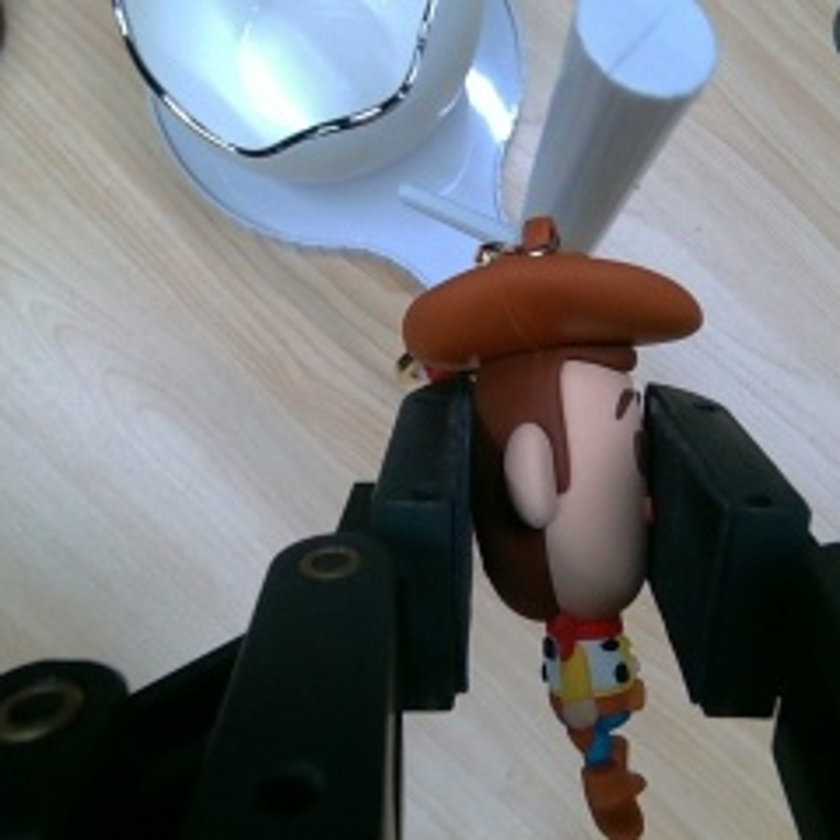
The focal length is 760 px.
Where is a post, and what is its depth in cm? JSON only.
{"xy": [614, 113], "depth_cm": 10.6}
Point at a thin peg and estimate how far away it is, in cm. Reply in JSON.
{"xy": [456, 215], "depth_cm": 22.9}
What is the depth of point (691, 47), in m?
0.101
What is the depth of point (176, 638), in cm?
34.1
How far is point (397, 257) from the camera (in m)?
0.337
